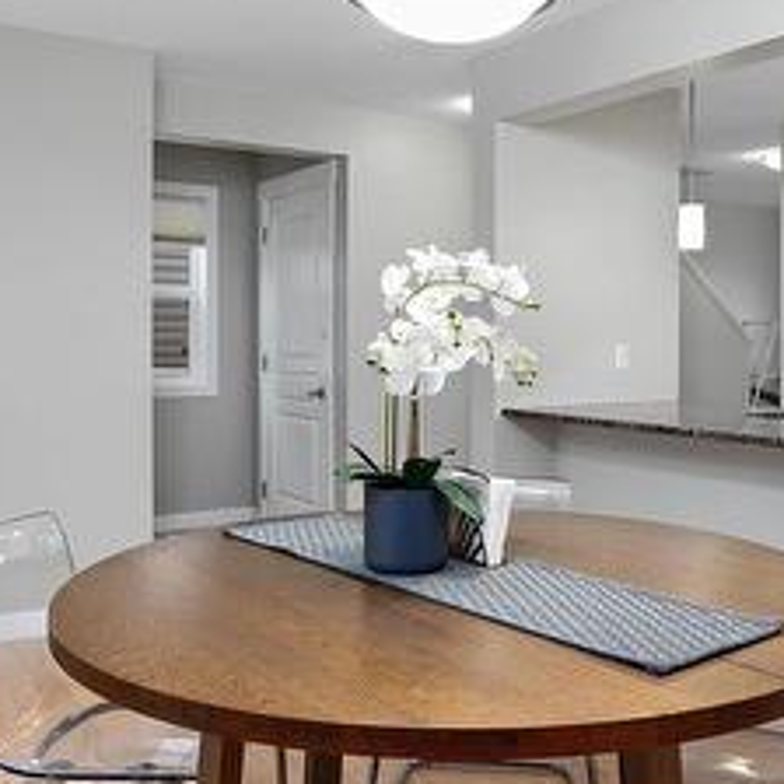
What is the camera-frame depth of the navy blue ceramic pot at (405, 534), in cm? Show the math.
Edge pixels: (404, 484), (404, 576)
True size across the view ≈ 16.6 cm
Apparent size = 576 - 484 = 92 px
Focal length ≈ 1010 px
Distance from the camera = focal length · true size / apparent size = 1010 · 16.6 / 92 = 182.2 cm
